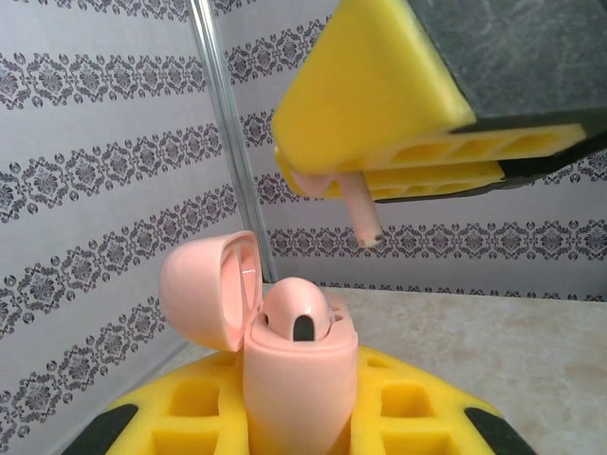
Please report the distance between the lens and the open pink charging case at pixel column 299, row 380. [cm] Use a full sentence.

The open pink charging case at pixel column 299, row 380 lies at roughly 6.3 centimetres from the camera.

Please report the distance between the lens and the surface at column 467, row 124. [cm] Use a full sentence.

The surface at column 467, row 124 lies at roughly 6.3 centimetres from the camera.

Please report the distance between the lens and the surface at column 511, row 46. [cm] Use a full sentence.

The surface at column 511, row 46 lies at roughly 6.3 centimetres from the camera.

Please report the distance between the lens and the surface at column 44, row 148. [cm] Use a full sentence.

The surface at column 44, row 148 lies at roughly 51.4 centimetres from the camera.

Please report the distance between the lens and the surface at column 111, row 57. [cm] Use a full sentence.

The surface at column 111, row 57 lies at roughly 60.4 centimetres from the camera.

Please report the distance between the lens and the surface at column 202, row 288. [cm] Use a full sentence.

The surface at column 202, row 288 lies at roughly 7.1 centimetres from the camera.

